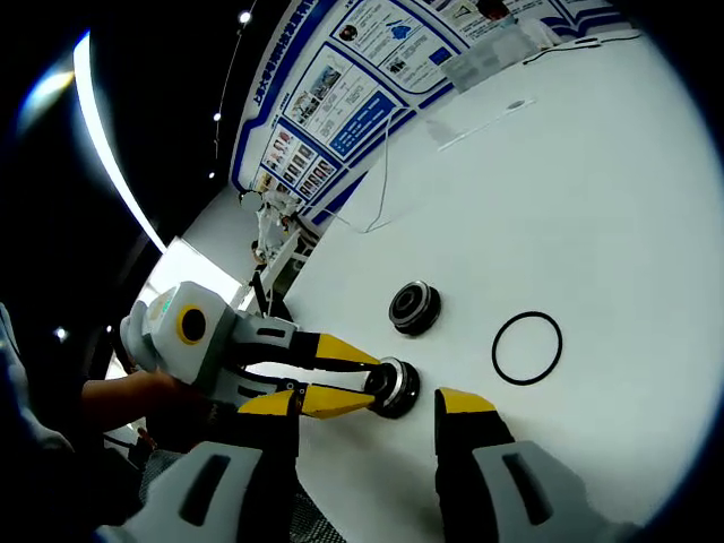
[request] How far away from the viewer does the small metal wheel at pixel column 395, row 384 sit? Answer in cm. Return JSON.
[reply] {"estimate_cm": 14.6}
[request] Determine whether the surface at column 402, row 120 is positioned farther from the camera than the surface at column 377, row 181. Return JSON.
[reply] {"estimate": true}
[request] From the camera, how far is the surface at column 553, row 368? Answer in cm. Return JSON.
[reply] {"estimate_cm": 8.7}
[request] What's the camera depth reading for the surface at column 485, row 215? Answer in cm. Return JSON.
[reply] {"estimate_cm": 20.5}
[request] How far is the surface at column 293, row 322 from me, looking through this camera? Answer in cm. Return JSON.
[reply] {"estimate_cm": 46.9}
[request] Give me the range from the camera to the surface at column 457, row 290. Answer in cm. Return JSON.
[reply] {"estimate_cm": 18.2}
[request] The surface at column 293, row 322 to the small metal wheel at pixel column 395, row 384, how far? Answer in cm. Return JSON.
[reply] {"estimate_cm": 36.5}
